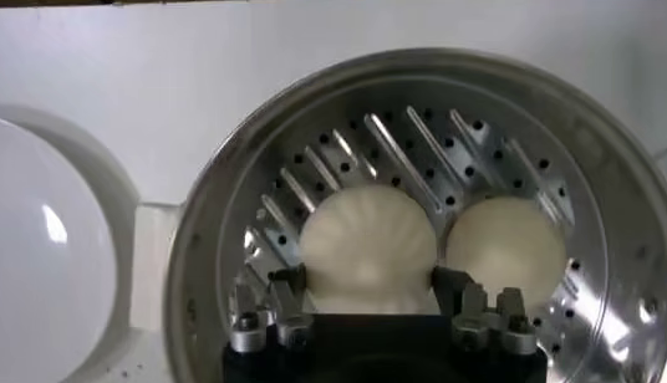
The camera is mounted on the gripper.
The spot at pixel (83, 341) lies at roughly 0.463 metres from the camera.
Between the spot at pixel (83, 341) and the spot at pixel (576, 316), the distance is 0.486 metres.
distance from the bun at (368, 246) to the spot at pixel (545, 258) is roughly 0.112 metres
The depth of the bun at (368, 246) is 0.227 metres.
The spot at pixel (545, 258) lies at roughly 0.246 metres from the camera.
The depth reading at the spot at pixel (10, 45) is 0.441 metres.
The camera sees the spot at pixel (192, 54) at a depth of 0.435 metres.
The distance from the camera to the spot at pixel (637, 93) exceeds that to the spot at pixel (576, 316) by 0.122 metres.
